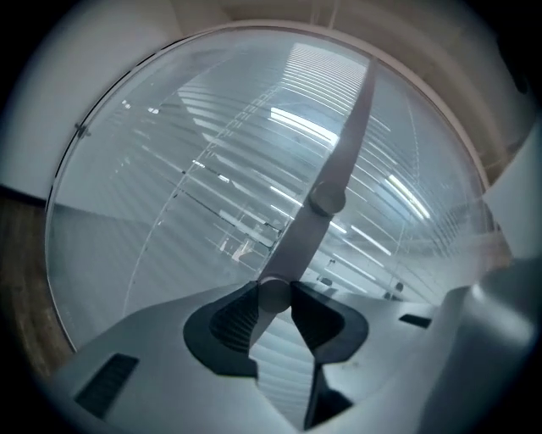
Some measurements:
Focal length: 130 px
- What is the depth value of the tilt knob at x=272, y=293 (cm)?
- Depth: 9.9 centimeters.
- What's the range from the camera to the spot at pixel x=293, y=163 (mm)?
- Roughly 169 millimeters.
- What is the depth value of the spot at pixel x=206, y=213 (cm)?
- Looks like 15.3 centimeters.
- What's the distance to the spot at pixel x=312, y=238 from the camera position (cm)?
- Somewhere near 11.5 centimeters.
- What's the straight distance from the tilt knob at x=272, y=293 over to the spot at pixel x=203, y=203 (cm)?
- I get 13.5 centimeters.
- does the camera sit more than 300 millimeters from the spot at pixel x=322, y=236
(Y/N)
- N
